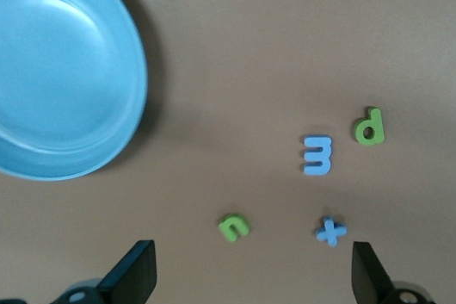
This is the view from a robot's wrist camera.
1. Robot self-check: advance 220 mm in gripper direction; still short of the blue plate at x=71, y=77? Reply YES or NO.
NO.
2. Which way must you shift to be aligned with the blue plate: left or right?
Left.
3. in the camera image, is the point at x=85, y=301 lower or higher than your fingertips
Lower.
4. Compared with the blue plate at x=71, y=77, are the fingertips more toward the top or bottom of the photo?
Bottom.
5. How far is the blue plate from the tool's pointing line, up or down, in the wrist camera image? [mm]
Up by 101 mm.
